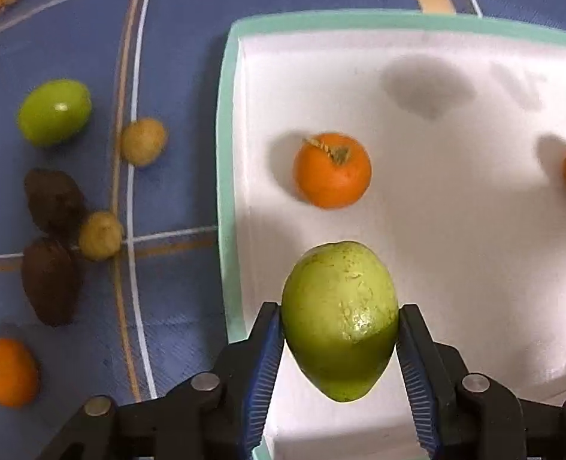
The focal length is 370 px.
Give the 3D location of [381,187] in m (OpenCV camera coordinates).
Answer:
(0.049, -0.021, 0.179)

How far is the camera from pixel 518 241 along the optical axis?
167 millimetres

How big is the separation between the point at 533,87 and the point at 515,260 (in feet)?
0.407

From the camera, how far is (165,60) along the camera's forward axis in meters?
0.207

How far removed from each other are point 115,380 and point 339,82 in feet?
0.661

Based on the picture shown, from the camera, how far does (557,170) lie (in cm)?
17.5

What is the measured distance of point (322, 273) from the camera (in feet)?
0.331

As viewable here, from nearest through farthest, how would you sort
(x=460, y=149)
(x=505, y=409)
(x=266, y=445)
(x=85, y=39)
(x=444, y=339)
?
1. (x=505, y=409)
2. (x=266, y=445)
3. (x=444, y=339)
4. (x=460, y=149)
5. (x=85, y=39)

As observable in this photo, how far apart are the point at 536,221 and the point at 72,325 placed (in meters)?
0.261

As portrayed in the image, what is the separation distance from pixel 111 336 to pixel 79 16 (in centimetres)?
24.2

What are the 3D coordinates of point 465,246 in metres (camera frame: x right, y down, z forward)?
(0.091, 0.009, 0.169)

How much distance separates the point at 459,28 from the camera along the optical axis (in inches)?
7.12

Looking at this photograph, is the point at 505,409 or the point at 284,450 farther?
the point at 284,450

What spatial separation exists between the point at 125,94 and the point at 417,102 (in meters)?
0.176

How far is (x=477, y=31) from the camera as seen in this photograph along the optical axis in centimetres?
18.1

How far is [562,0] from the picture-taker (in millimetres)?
214

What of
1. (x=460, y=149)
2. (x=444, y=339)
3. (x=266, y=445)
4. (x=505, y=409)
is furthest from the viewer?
(x=460, y=149)

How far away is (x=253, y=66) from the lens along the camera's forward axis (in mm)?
200

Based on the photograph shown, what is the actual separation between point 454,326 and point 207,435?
135 millimetres

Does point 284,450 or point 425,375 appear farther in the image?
point 284,450

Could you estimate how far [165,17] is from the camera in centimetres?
21.6

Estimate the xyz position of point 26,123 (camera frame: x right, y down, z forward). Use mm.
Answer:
(-156, -60, 175)

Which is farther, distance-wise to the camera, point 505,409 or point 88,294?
point 88,294
